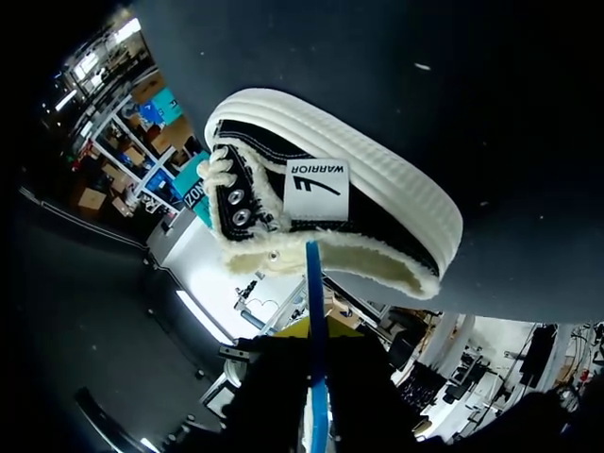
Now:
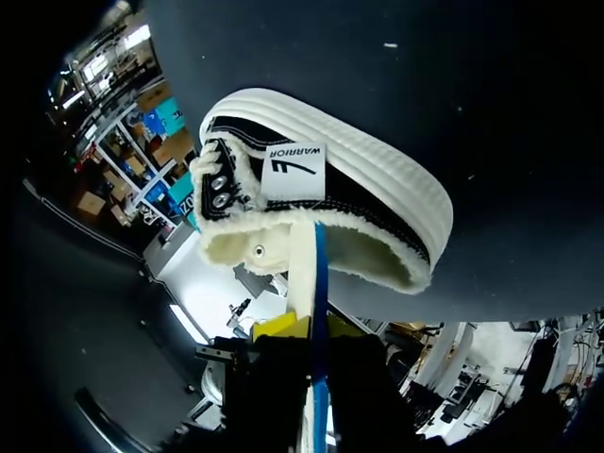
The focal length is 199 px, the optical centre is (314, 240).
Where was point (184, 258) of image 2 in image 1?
[188, 243]
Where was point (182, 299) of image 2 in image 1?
[188, 285]
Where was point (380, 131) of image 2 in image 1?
[400, 146]
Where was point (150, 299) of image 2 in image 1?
[156, 288]
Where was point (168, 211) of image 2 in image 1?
[170, 198]
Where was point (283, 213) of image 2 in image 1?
[309, 234]
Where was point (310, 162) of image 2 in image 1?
[333, 182]
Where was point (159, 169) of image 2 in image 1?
[158, 157]
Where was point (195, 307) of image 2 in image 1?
[202, 292]
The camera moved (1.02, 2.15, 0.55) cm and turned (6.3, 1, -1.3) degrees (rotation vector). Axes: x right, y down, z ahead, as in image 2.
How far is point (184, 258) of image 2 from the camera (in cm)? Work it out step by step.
In image 1: (188, 243)
Lens distortion: too large to triangulate
Depth by eye ≈ 333.9 cm
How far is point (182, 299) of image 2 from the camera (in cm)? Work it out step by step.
In image 1: (188, 285)
Lens distortion: too large to triangulate
Depth by eye ≈ 309.5 cm
